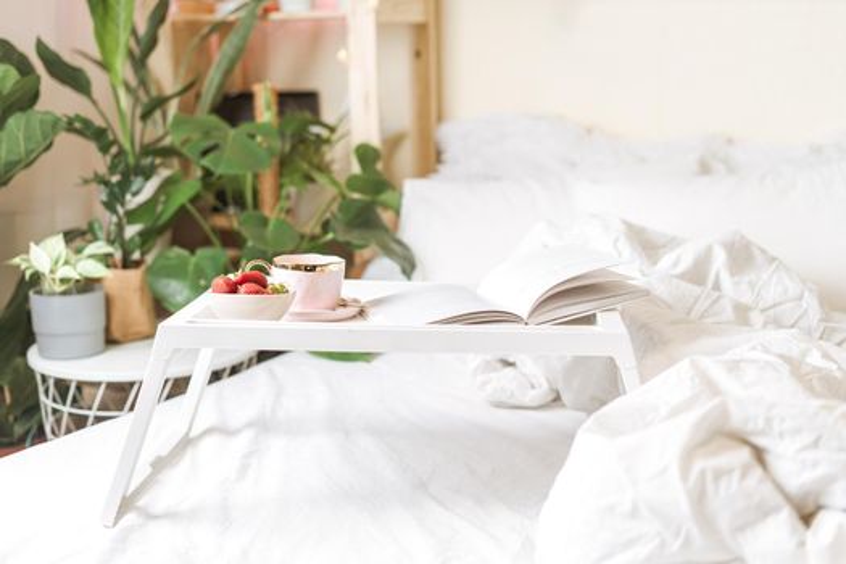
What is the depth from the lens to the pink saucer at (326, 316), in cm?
123.0
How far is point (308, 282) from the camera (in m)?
1.258
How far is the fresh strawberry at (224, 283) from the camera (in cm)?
124.2
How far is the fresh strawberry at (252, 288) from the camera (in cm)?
122.7
